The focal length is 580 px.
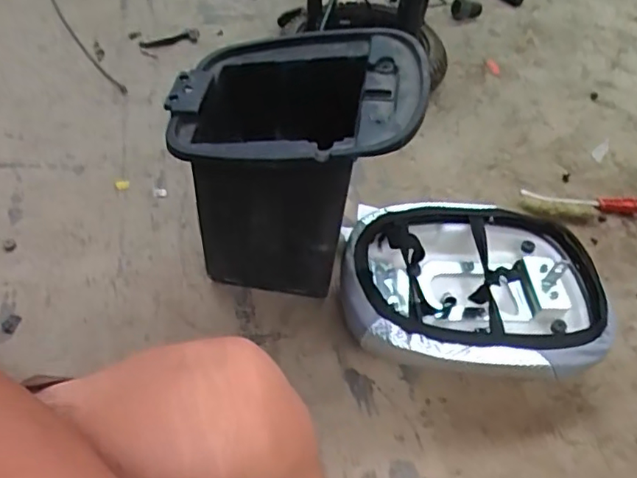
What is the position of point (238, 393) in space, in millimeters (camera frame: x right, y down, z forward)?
(-46, 90, 341)

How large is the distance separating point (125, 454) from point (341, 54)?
1.917 feet

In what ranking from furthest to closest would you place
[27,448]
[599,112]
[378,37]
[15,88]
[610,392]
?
[599,112], [15,88], [610,392], [378,37], [27,448]

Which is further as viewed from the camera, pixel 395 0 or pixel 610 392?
pixel 395 0

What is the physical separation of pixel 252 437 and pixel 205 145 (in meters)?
0.396

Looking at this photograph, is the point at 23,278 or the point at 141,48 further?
the point at 141,48

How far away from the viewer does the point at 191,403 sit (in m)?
0.323

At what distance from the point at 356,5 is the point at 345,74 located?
1.949 ft

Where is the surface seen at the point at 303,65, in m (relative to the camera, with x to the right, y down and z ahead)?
(-0.019, -0.217, 0.731)

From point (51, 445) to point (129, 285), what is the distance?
0.616m

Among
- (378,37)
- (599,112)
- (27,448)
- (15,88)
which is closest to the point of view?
(27,448)

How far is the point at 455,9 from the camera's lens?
4.342 ft

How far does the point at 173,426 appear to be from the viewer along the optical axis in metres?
0.318

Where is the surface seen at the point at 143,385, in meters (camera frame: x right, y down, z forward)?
(-0.100, 0.084, 0.334)

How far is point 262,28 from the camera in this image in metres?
1.247

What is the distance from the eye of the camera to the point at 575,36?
1.360 meters

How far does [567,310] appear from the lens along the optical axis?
0.802 meters

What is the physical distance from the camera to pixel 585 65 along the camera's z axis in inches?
51.01

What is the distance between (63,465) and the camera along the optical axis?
0.934 feet

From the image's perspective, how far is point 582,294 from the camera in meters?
0.807

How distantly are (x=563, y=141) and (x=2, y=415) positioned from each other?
3.605ft

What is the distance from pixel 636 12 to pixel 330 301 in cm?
119.5

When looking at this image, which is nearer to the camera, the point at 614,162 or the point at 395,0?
the point at 614,162
